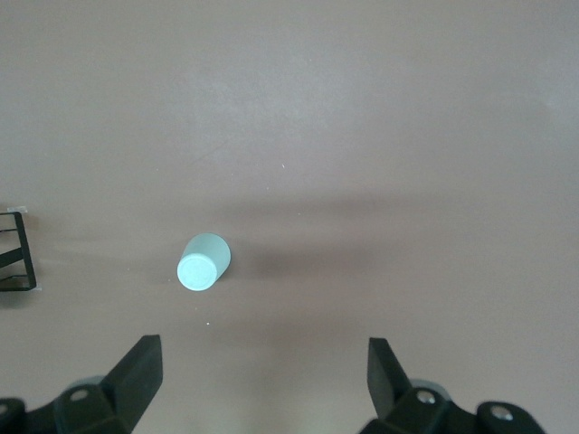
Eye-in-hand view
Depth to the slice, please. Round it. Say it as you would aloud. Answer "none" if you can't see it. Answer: none
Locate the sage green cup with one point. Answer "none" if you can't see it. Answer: (204, 262)
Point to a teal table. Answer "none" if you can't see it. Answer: none
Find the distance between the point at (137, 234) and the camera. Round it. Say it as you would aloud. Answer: fifty-seven centimetres
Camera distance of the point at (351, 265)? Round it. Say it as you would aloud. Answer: fifty-eight centimetres
